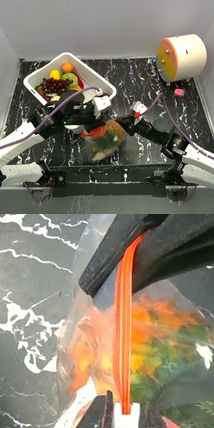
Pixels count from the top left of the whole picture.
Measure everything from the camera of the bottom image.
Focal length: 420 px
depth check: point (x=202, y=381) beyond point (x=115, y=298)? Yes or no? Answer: Yes.
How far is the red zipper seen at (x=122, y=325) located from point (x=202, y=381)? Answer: roughly 79 mm
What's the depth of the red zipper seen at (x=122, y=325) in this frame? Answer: The depth is 151 mm.
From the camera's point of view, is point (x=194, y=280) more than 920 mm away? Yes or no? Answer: No.
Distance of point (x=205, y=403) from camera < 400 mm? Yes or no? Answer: Yes.
